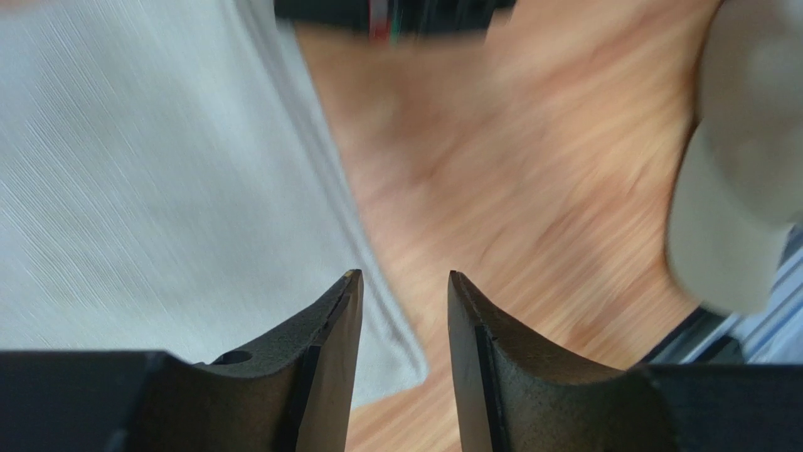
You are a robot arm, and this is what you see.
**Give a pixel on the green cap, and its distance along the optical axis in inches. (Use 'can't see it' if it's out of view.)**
can't see it

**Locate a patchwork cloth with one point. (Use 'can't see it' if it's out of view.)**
can't see it

